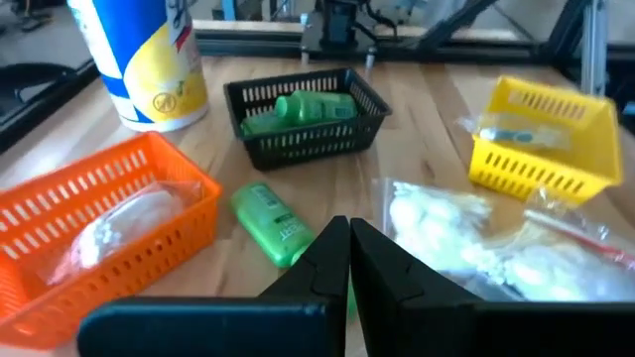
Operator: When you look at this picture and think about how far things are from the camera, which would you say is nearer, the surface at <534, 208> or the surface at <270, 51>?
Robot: the surface at <534, 208>
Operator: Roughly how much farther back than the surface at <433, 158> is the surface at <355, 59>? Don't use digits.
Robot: eighteen centimetres
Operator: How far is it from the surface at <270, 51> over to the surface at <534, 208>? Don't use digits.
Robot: forty-five centimetres
